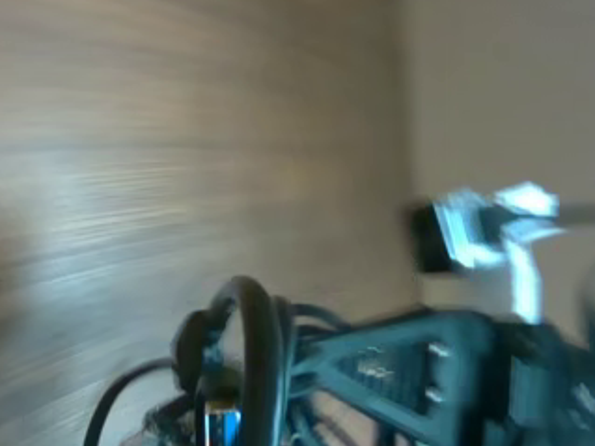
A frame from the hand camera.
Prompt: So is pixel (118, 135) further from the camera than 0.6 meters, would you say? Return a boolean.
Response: false

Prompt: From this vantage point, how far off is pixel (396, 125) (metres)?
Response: approx. 0.877 meters

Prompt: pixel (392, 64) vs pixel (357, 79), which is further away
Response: pixel (392, 64)

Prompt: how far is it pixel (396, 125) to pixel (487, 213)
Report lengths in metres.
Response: approx. 0.586 meters

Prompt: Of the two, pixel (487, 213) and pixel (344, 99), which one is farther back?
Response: pixel (344, 99)

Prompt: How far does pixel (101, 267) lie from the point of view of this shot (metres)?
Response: approx. 0.344 meters

